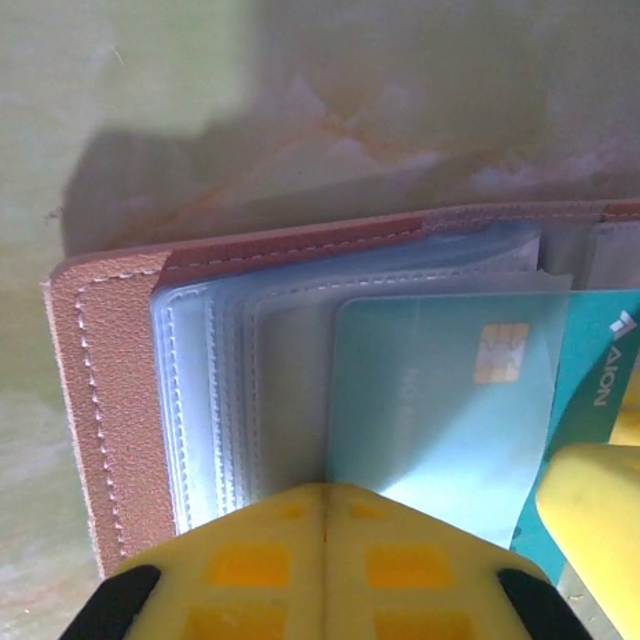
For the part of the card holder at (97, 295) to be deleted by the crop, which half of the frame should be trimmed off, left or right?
left
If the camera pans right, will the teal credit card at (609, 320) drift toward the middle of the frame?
yes
